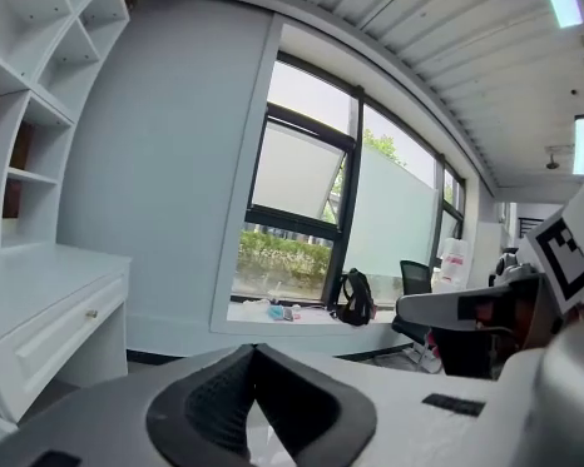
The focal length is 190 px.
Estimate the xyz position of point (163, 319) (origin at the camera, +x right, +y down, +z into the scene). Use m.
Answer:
(-0.711, 0.490, 0.841)

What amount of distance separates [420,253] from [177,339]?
2.819m

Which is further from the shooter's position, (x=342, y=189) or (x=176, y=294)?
(x=342, y=189)

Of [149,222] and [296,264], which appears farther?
[296,264]

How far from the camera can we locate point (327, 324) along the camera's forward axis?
1.348 m

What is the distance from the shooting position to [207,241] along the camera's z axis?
3.117 ft

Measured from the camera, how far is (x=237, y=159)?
101.3 cm

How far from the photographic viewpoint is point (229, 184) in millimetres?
999

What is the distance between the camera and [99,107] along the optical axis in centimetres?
61.8

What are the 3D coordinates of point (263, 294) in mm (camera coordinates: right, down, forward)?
(-208, 476, 1405)

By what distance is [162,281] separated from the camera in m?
0.838

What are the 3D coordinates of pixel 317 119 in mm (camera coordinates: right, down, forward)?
(260, -1023, 1624)

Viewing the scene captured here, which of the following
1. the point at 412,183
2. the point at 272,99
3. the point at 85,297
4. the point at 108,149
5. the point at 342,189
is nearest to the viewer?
the point at 85,297

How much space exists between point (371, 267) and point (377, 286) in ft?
0.823

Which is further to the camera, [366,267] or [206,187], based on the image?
[366,267]

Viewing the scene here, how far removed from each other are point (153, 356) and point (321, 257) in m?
1.467

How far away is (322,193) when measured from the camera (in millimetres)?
1681

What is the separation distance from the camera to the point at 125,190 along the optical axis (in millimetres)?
735

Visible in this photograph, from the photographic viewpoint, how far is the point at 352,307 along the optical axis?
142.3cm

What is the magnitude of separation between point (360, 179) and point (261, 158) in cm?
95.2

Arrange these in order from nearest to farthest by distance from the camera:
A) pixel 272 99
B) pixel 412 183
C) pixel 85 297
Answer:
pixel 85 297
pixel 272 99
pixel 412 183

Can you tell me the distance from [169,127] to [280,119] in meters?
0.882

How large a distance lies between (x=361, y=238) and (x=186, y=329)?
1643 mm
